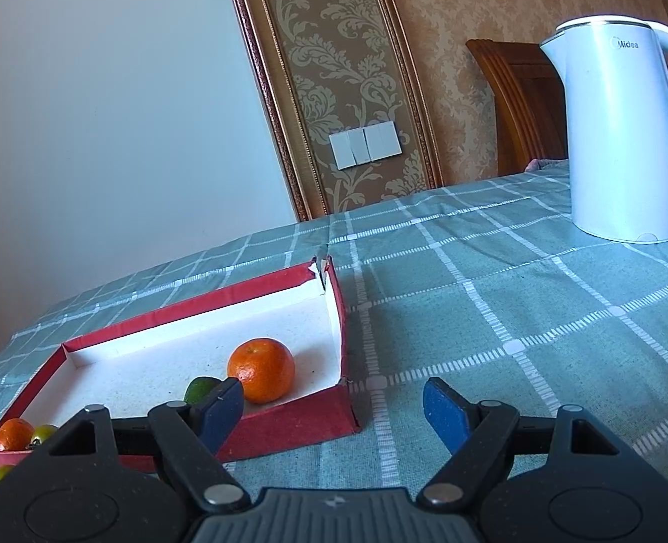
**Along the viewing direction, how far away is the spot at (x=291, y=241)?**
About 58.7 cm

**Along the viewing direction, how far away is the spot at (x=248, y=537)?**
About 4.3 cm

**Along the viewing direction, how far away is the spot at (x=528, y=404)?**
About 17.0 cm

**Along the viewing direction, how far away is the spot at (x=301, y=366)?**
About 26.1 cm

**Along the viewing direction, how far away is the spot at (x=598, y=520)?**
About 3.8 cm

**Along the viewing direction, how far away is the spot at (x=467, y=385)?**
About 20.0 cm

